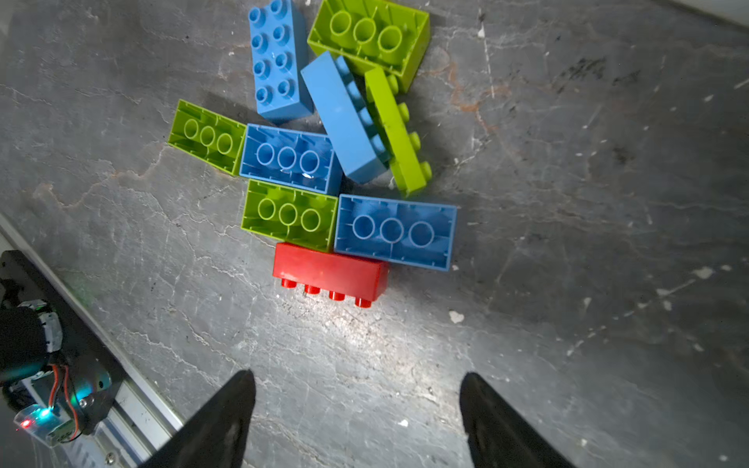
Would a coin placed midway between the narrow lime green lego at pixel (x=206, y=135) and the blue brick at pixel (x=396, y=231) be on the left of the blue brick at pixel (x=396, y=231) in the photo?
yes
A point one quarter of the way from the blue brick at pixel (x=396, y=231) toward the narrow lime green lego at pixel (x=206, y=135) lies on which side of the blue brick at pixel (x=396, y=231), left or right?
left
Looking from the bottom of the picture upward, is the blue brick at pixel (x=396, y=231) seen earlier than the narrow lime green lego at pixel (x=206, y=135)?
yes
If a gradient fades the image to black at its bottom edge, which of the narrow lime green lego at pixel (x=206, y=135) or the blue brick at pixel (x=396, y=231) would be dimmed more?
the blue brick
